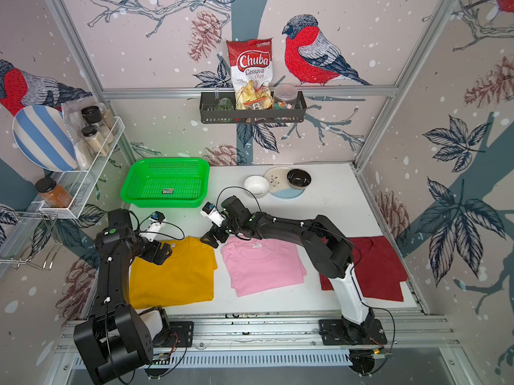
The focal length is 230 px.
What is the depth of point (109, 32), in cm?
80.7
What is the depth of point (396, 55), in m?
0.863
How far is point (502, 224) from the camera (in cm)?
60.5
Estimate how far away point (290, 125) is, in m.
1.136
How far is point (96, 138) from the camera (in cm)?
77.0
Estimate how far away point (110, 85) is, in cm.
93.7
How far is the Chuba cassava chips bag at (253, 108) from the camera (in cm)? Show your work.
Actual span ≈ 14.6 cm
Edge pixels: (235, 109), (271, 106)
Span in the image = √((271 − 235)² + (109 − 106)²) = 36 px
Depth = focal length × actual span ÷ span in the image = 230 × 14.6 ÷ 36 = 93.3 cm
